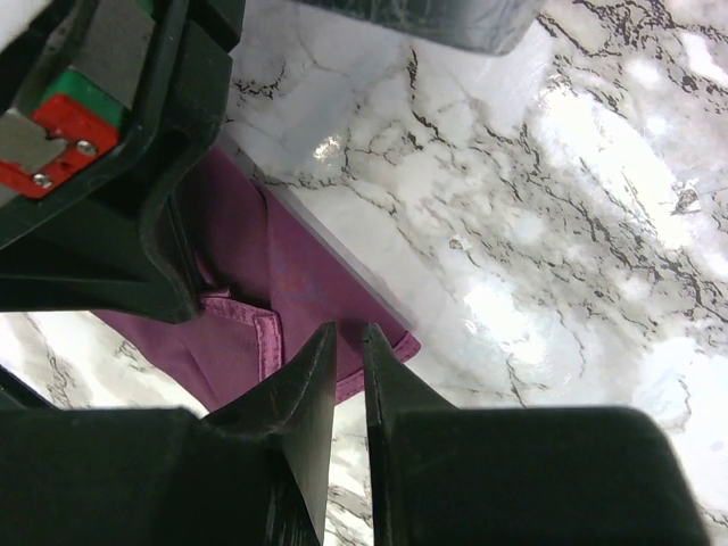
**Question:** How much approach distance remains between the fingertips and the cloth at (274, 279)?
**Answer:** I'd say 21 mm.

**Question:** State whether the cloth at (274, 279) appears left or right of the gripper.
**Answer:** Left for the cloth at (274, 279).

